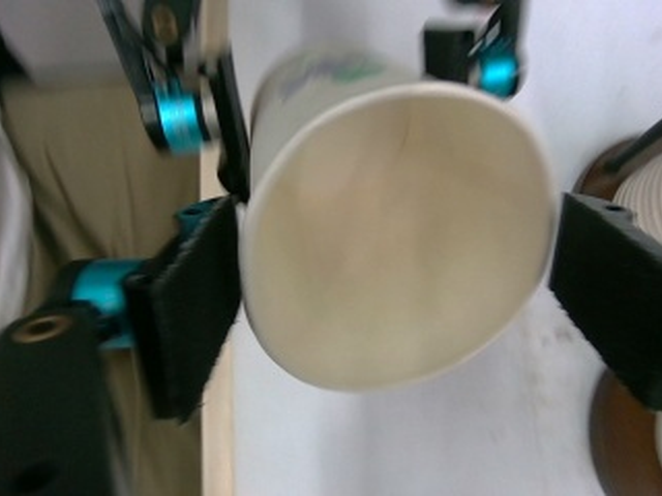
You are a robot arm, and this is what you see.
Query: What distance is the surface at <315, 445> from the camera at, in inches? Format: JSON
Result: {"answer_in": 8.1}
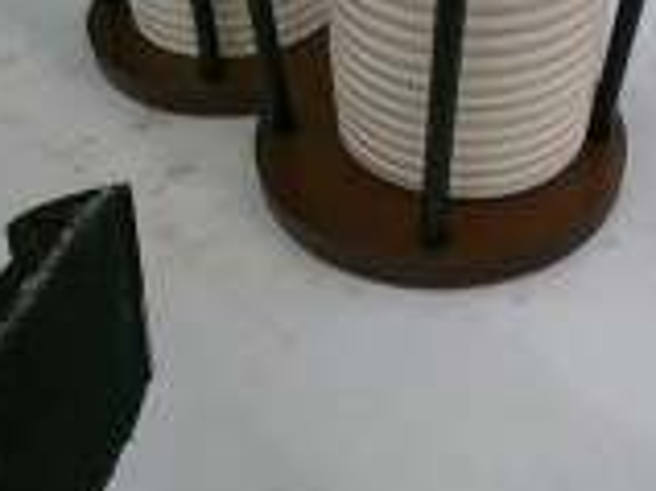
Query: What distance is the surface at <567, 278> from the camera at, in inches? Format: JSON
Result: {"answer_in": 9.1}
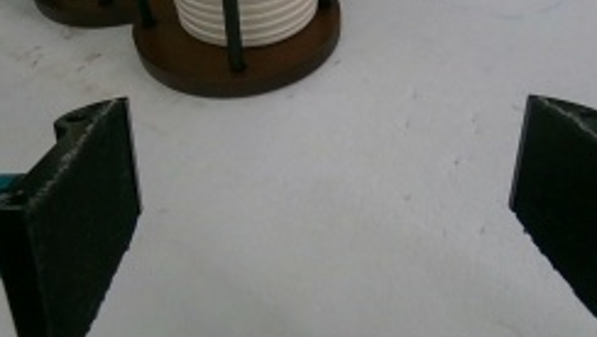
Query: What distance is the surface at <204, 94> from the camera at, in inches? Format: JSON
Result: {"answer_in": 9.6}
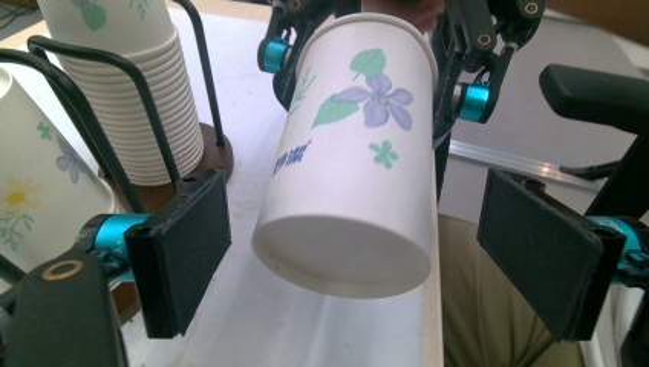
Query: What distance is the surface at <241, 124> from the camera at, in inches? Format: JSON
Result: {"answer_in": 13.4}
